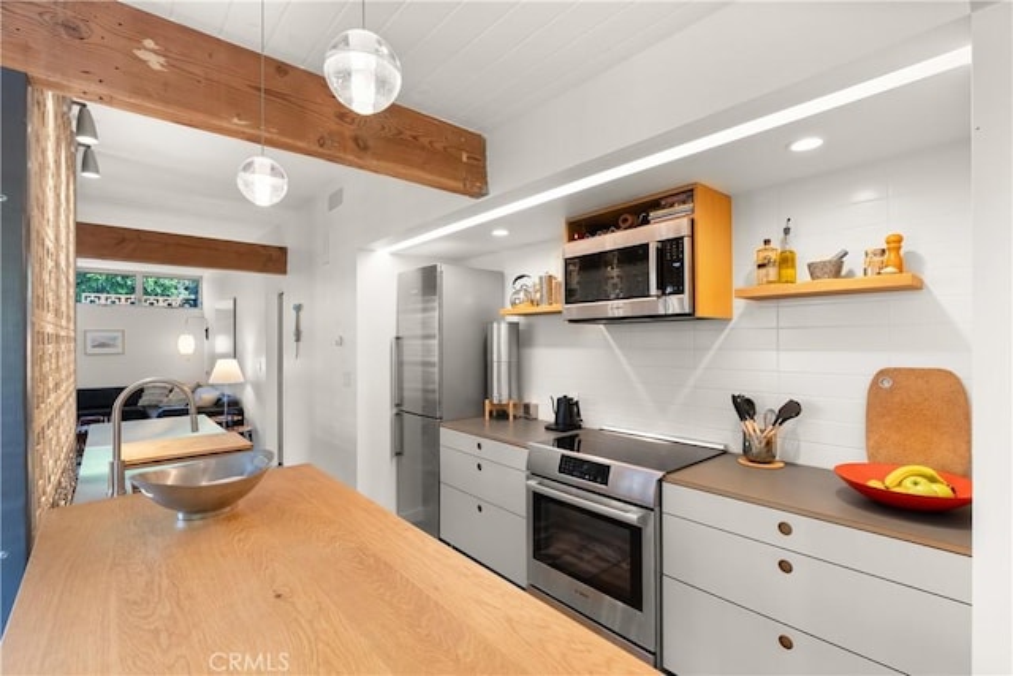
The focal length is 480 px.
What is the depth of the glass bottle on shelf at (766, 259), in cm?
206.3
